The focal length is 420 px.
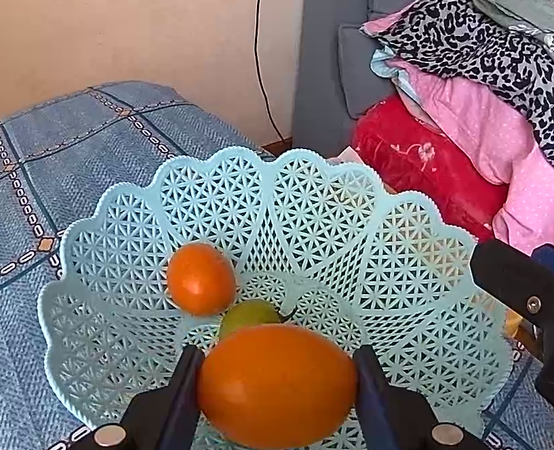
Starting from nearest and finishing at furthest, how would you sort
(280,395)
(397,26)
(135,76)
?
(280,395) → (135,76) → (397,26)

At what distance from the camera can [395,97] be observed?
1.333 metres

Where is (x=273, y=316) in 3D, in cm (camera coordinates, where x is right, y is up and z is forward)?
(-0.2, -4.5, 20.1)

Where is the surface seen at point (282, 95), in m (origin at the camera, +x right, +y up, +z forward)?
(0.021, 0.499, 1.560)

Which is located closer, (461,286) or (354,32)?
(461,286)

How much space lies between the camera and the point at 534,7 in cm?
98.8

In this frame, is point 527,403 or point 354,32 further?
point 354,32

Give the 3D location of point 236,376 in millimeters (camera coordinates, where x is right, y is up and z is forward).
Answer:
(-10, -37, 98)

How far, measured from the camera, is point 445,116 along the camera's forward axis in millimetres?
1168

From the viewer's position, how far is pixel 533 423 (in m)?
0.184

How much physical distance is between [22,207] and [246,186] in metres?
0.180

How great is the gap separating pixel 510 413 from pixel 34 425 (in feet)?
0.842

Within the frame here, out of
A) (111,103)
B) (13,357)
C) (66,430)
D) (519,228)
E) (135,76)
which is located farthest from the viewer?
(135,76)

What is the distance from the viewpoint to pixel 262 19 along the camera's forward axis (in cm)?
129.9

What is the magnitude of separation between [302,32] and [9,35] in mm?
988

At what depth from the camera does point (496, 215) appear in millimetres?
1055

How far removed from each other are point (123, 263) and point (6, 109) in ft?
3.265

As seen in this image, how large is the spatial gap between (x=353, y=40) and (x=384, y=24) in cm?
12.6

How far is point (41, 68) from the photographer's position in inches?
36.23

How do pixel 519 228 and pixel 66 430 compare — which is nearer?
pixel 66 430

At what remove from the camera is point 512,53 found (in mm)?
976

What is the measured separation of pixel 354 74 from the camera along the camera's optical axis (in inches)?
53.07

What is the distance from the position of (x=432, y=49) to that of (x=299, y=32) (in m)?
0.494
